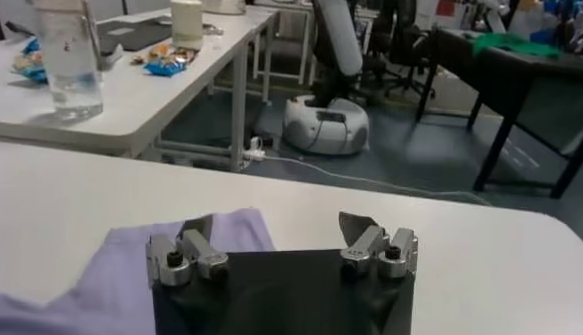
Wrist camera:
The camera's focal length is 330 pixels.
Input: Please verify whether the lens is less than 1 m from the spot at pixel (504, 46). Format: JSON
Output: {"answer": false}
Input: What is the depth value of the spot at pixel (395, 19) in meters? Format: JSON
Output: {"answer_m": 3.31}
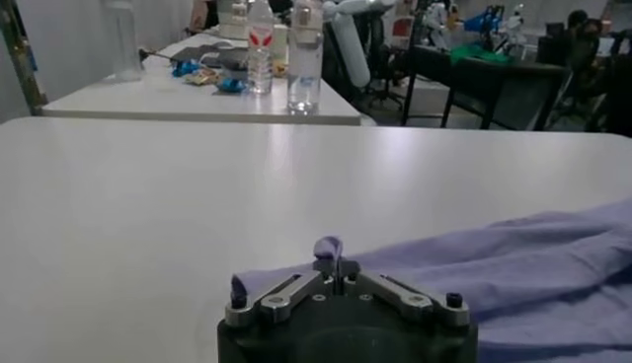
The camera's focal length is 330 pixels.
Input: Please verify whether the lens is less than 0.7 m from the spot at pixel (15, 196). Format: JSON
Output: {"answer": true}
Input: What is the depth value of the spot at pixel (577, 254) in meters? Format: JSON
Output: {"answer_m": 0.29}
